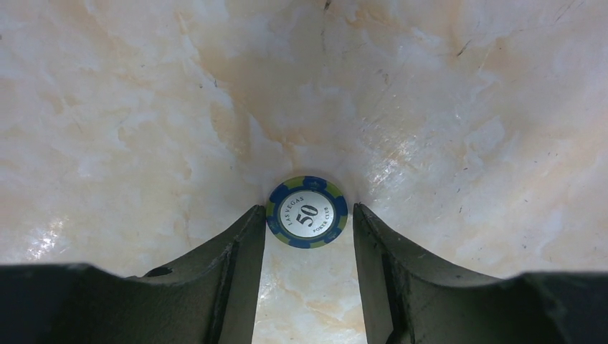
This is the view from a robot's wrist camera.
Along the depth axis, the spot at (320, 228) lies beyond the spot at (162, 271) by 7.8 cm.
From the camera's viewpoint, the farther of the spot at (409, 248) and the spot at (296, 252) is the spot at (296, 252).
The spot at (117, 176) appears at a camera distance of 14.5 cm.
